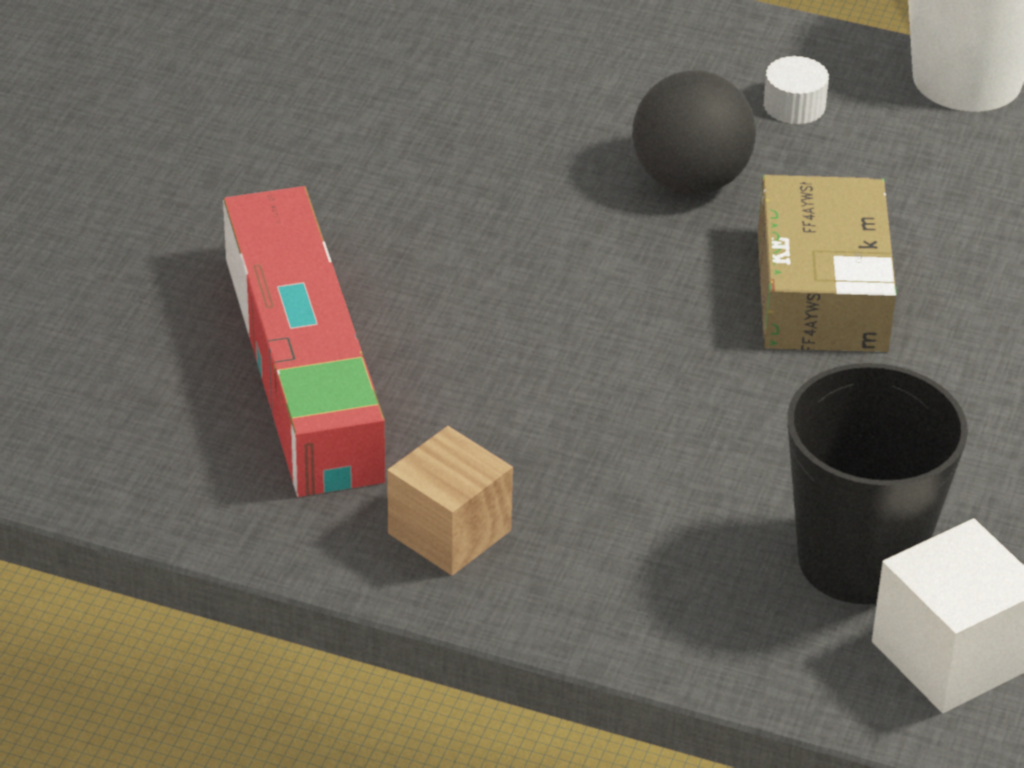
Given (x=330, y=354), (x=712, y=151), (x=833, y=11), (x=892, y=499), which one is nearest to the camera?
(x=892, y=499)

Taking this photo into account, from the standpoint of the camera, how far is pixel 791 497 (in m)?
1.52

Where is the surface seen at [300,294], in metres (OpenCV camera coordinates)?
(-0.106, -0.045, 1.565)

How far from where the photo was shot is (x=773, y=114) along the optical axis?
1752 millimetres

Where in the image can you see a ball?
(694,132)

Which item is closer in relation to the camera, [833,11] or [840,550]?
[840,550]

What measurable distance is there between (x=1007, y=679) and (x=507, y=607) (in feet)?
0.77

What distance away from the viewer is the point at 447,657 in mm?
1452

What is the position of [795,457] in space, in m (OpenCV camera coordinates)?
(0.130, 0.034, 1.430)

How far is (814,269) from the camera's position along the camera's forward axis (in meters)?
1.59

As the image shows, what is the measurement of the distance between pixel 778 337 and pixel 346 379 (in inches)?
9.16

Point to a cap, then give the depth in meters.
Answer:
(795,90), 1.737 meters

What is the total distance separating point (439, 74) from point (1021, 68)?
1.074ft

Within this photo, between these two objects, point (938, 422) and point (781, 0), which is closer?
point (938, 422)

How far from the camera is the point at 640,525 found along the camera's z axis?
4.949 ft

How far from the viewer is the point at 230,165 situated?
1711 millimetres

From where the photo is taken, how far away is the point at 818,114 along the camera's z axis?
5.750ft

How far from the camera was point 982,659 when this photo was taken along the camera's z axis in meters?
1.41

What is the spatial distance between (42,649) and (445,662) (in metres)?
1.12
